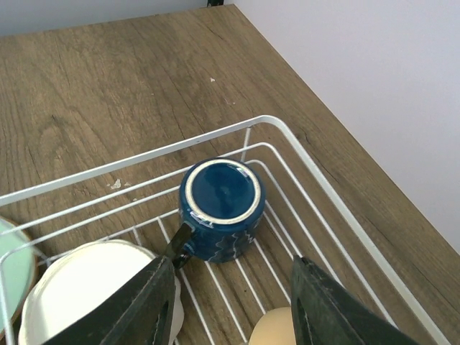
Question: Pushing the green plate seen at (19, 265) leftward: does that bring it nearer the image centre?
Answer: No

Question: Was the camera aimed too far right to have the green plate seen at (19, 265) centred?
Answer: Yes

